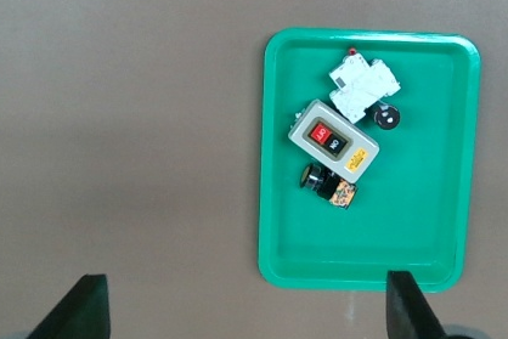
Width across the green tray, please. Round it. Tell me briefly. Something like 26 centimeters.
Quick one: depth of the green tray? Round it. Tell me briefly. Looks like 62 centimeters.
